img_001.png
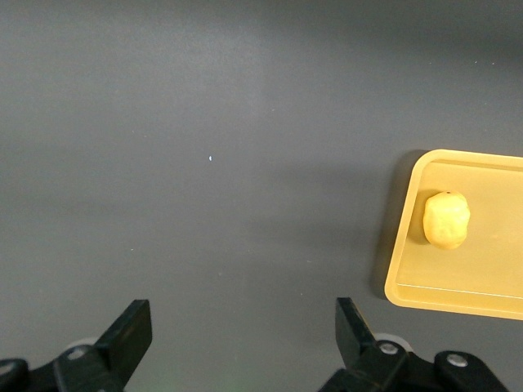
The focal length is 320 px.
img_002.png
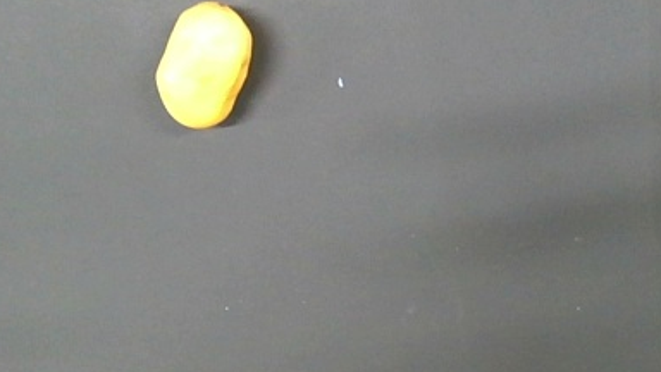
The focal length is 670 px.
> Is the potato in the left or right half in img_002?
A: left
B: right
A
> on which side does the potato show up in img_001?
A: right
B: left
A
